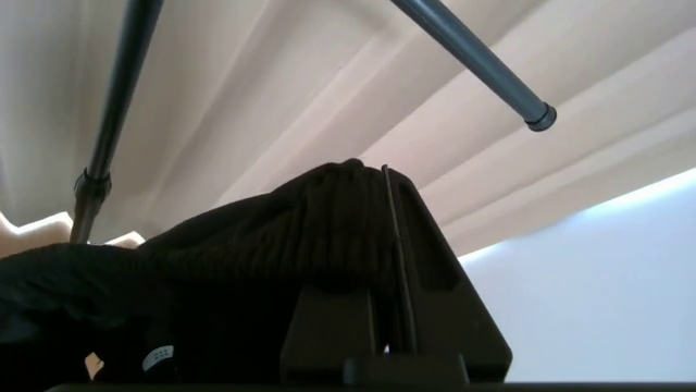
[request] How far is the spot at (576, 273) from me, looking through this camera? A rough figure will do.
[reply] 86 cm from the camera.
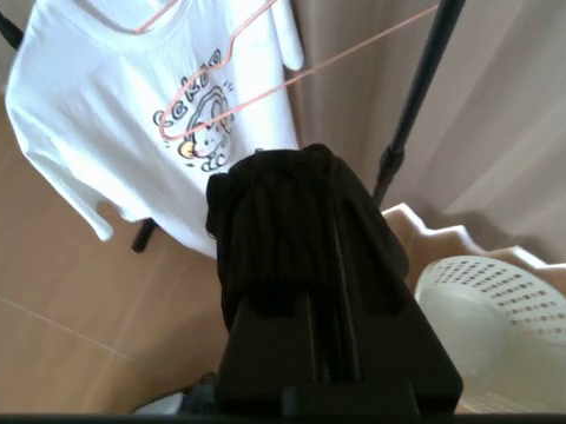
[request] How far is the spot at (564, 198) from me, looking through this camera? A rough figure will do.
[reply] 89 cm from the camera.
